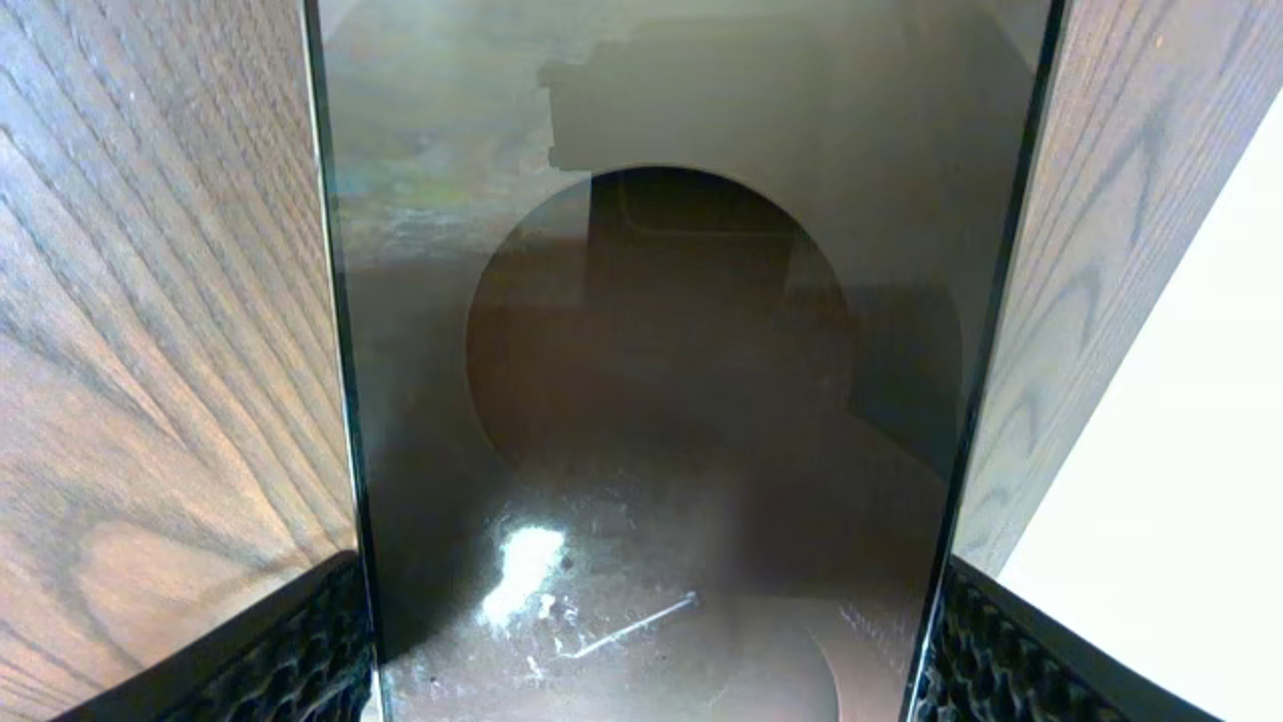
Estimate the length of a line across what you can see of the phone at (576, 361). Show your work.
True size ≈ 8.0 cm
Endpoints: (343, 361), (987, 361)
Size in the image = 987 − 343 = 644 px
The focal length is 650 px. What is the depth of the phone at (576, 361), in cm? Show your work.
Distance from the camera = focal length × true size / size in the image = 650 × 8.0 / 644 = 8.1 cm
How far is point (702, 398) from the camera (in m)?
0.08
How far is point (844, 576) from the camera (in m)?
0.09
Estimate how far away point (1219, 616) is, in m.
0.51
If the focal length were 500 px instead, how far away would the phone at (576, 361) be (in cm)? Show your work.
Distance from the camera = focal length × true size / size in the image = 500 × 8.0 / 644 = 6.2 cm
